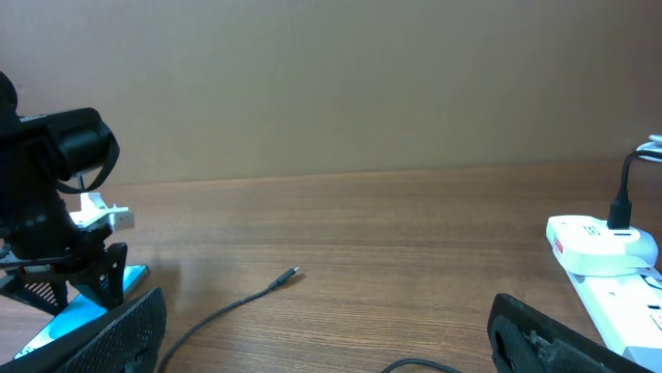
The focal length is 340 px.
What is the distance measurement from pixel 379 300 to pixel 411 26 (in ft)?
1.334

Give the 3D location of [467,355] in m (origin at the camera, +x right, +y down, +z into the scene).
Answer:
(0.113, 0.139, 0.271)

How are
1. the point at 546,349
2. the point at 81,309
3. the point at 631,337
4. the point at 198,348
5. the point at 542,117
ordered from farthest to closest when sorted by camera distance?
1. the point at 542,117
2. the point at 81,309
3. the point at 198,348
4. the point at 631,337
5. the point at 546,349

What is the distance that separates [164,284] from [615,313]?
1.509 ft

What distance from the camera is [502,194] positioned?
1.598 ft

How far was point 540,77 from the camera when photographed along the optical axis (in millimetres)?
505

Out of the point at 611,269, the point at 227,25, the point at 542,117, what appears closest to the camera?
the point at 611,269

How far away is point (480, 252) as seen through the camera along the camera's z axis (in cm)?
38.3

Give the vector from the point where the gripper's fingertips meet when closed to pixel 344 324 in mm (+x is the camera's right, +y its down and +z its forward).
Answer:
(16, 98, 225)

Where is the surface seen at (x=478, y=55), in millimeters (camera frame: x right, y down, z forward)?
(230, -198, 510)

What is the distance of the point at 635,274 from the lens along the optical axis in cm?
28.6

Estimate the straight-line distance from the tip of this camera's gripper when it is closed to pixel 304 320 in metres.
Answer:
0.259

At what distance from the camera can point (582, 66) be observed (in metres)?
0.487

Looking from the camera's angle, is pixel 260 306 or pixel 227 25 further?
pixel 227 25

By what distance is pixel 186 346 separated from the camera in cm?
32.5

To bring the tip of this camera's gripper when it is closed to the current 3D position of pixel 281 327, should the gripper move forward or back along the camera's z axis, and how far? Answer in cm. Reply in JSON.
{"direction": "forward", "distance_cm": 23.4}

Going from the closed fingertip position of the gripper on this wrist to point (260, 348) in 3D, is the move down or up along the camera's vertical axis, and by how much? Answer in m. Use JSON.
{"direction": "down", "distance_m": 0.117}

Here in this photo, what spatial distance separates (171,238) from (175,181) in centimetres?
26.2

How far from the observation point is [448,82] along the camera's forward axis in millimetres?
537

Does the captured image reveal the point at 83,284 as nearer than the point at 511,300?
No

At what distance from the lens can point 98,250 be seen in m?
0.359

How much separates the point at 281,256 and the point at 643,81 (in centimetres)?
56.8

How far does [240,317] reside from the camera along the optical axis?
349mm

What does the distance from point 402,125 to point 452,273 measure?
0.299 metres

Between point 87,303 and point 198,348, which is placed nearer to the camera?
point 198,348

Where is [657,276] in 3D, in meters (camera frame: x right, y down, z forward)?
(0.281, 0.077, 0.284)

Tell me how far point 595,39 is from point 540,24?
0.255 feet
